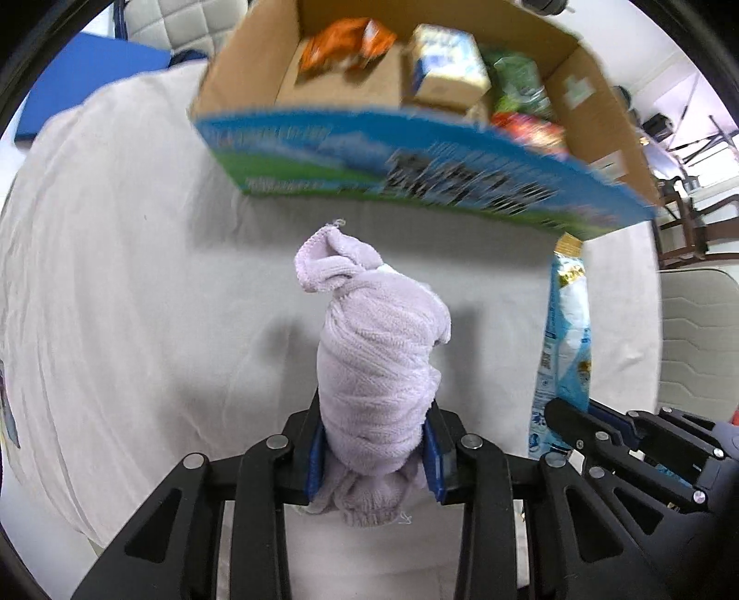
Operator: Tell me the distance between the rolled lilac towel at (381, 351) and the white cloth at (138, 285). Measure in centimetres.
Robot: It's about 20.5 cm.
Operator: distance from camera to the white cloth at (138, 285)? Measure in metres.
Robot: Close to 0.164 m.
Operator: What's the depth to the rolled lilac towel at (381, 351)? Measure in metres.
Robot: About 0.077 m from the camera.
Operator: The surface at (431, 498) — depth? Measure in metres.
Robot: 0.176 m from the camera.
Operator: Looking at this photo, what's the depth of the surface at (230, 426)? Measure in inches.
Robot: Looks like 6.5 in.
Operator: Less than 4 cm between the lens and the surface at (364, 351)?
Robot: no
